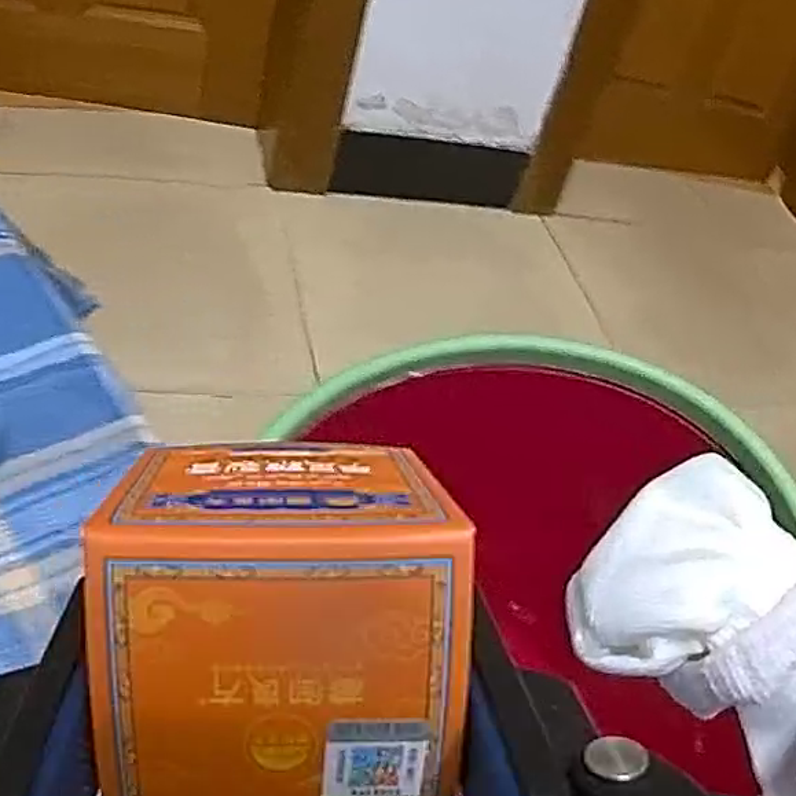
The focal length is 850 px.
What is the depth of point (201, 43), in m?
1.446
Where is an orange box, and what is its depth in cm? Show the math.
Pixel: (279, 601)
Edges: (87, 651), (469, 640)
Size in pixels = sqrt((469 - 87)**2 + (651 - 640)**2) = 382 px
Actual size ~ 4.3 cm
Distance = focal length * actual size / size in pixels = 850 * 4.3 / 382 = 9.6 cm
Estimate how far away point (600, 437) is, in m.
0.369
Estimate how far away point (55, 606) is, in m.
0.225
